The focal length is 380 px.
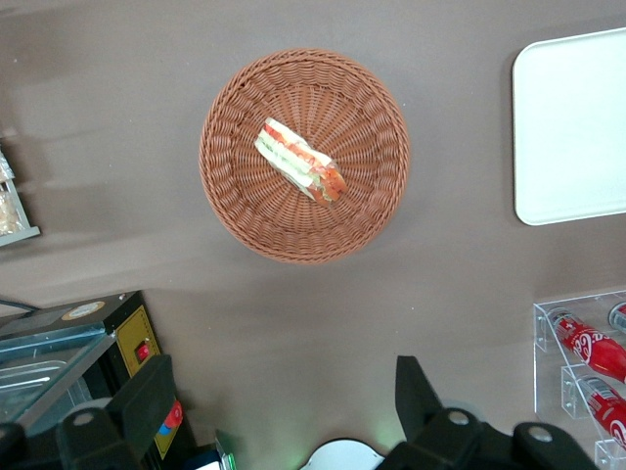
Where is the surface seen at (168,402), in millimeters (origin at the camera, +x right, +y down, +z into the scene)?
(-57, 63, 146)

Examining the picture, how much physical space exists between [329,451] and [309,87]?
0.619 meters

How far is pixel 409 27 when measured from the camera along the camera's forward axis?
528 mm

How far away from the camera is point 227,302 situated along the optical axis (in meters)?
0.639

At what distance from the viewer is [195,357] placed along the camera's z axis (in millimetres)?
668

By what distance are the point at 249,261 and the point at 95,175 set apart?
27.3 cm

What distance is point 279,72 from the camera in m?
0.511

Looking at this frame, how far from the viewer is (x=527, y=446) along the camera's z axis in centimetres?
9.2

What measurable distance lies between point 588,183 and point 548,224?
8.3cm

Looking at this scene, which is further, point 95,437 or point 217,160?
point 217,160

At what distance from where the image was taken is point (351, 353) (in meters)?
0.664

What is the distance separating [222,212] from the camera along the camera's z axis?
0.541 meters

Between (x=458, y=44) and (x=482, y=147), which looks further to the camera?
(x=482, y=147)

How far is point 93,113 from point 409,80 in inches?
18.44

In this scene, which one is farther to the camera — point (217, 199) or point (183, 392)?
point (183, 392)

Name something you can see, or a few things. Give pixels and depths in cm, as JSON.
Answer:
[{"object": "sandwich", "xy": [300, 161], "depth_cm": 46.9}]

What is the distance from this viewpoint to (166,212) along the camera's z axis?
599 millimetres

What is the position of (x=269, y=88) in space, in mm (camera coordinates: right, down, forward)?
(-65, -212, 531)
